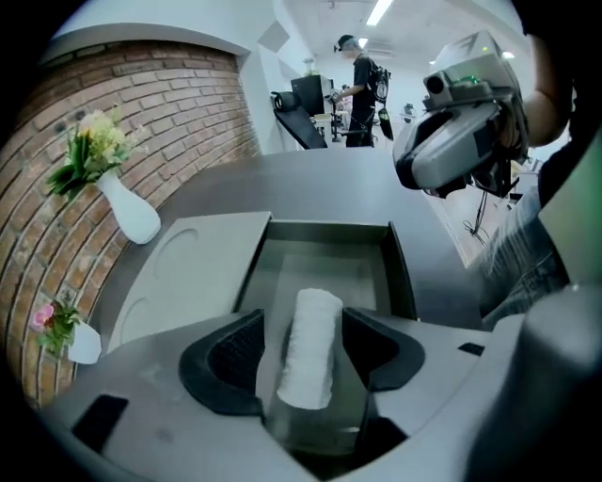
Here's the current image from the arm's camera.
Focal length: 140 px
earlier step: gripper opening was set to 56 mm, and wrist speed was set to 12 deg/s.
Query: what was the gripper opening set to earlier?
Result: the gripper opening was set to 56 mm.
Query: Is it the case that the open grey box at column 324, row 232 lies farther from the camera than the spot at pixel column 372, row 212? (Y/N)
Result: N.
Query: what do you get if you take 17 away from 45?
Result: 45 minus 17 is 28.
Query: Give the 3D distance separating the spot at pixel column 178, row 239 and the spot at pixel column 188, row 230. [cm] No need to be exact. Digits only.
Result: 2
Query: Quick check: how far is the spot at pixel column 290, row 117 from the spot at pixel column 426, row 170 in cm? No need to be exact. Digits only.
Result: 114
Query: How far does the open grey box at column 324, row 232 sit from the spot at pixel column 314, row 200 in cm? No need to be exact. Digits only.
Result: 11
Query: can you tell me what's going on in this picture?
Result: a gripper's black fingers are on either side of a white roll-shaped object over an open box on a dark table, with flowers in vases by the wall and people around the room.
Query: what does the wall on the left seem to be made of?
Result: reddish-brown brick
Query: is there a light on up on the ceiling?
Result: yes, there's a bright light on the ceiling.
